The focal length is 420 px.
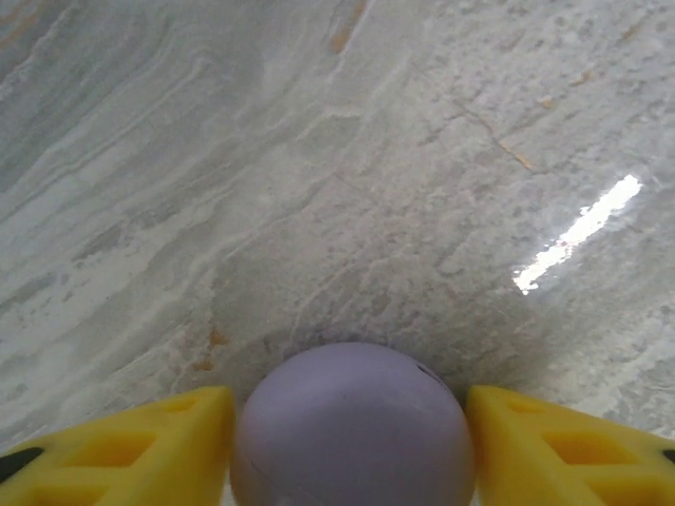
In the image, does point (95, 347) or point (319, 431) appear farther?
point (95, 347)

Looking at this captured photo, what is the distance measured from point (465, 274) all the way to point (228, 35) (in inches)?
2.67

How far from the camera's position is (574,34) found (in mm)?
77

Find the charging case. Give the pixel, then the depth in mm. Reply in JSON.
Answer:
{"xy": [353, 444], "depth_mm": 73}

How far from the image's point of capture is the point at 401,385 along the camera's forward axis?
3.00 inches

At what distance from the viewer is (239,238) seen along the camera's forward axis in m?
0.088

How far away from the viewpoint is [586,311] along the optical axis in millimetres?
87

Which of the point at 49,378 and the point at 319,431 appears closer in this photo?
the point at 319,431

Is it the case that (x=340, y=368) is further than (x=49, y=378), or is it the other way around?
(x=49, y=378)

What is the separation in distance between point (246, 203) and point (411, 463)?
0.059m

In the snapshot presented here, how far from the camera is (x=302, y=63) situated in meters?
0.081

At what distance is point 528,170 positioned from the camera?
8.2cm

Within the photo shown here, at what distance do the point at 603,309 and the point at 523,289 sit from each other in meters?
0.018

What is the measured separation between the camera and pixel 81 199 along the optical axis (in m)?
0.089

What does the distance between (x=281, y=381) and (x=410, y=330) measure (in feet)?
0.098

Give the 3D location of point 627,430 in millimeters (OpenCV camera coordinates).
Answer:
(47, 29, 67)

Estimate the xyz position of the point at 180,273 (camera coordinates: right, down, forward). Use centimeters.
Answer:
(-3.6, 0.4, 9.1)

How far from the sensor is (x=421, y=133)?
82 mm
